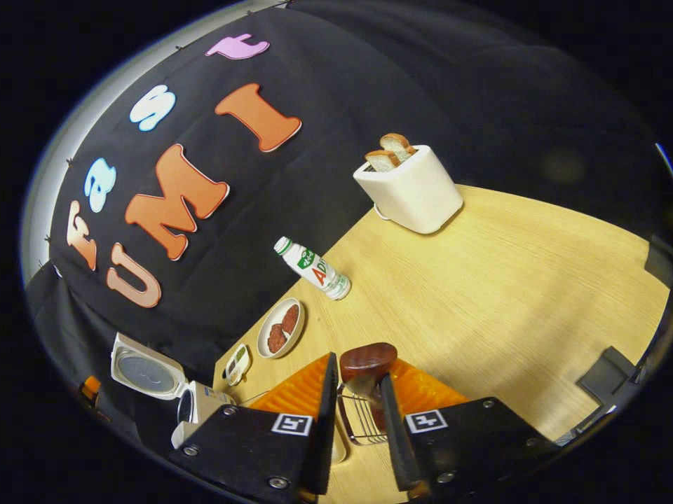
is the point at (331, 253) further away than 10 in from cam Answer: Yes
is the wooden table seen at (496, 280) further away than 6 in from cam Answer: Yes
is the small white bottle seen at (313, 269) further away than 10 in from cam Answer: Yes
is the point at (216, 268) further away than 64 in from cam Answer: No
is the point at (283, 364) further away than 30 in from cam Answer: No
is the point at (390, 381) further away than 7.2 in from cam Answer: No
